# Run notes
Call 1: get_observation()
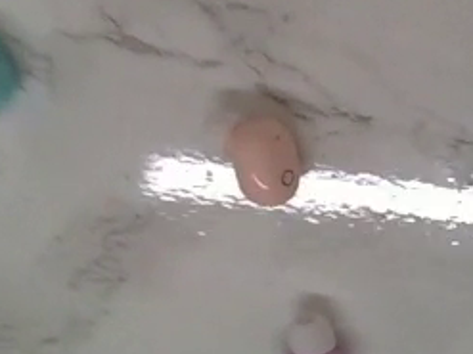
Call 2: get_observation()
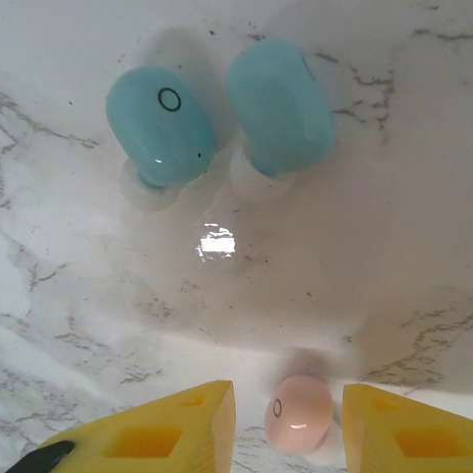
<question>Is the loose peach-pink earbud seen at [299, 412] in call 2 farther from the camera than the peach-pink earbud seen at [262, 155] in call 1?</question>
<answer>No</answer>
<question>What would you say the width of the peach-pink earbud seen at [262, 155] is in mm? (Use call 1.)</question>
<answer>16 mm</answer>
